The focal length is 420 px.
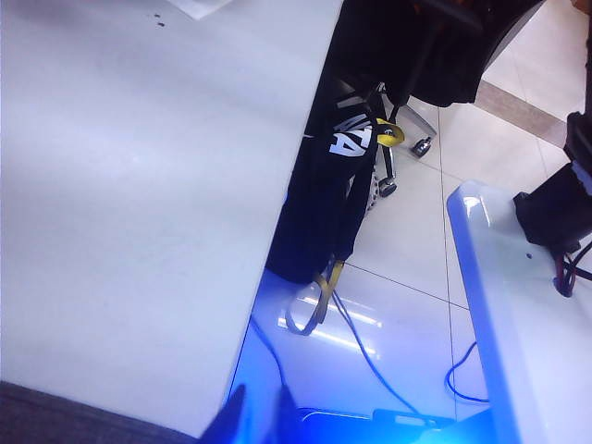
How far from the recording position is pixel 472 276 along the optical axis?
36.4 cm

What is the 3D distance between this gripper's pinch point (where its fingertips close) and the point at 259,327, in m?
1.010

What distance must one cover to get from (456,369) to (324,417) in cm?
45.8

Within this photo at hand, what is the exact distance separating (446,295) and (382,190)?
415mm

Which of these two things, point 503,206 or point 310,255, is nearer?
point 503,206

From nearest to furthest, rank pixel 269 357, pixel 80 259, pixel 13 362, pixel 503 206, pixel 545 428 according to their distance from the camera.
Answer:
pixel 13 362
pixel 80 259
pixel 545 428
pixel 503 206
pixel 269 357

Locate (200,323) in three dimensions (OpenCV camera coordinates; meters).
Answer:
(-0.058, 0.056, 0.235)

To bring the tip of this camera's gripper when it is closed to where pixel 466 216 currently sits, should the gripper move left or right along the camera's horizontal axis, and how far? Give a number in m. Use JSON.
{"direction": "right", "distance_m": 0.161}

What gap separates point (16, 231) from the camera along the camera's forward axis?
22.3cm

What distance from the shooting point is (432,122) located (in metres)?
1.935

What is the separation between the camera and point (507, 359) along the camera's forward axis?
312 millimetres

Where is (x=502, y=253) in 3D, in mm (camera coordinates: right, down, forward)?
(176, 27, 374)

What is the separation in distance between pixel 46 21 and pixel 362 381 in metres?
1.040

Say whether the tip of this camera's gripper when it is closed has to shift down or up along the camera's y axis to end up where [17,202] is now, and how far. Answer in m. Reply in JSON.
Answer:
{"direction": "up", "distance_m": 0.050}

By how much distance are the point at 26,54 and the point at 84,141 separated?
0.276ft

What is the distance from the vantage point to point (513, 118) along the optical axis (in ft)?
7.346

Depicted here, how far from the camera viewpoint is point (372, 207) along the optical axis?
1432mm

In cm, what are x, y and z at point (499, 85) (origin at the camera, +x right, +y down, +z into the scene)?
(110.1, -77.3, 237.1)

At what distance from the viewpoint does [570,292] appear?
37.5cm

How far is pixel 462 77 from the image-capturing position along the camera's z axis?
3.881ft

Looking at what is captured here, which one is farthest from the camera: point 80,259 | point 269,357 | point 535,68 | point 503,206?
point 535,68

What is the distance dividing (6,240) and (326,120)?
0.855 m

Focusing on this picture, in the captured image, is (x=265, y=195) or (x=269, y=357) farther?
(x=269, y=357)

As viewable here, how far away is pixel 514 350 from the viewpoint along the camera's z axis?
31.9cm

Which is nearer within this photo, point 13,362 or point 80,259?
point 13,362

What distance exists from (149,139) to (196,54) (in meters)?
0.110

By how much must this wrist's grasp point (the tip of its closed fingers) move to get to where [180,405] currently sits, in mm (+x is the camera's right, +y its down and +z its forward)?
(-52, 52, 114)
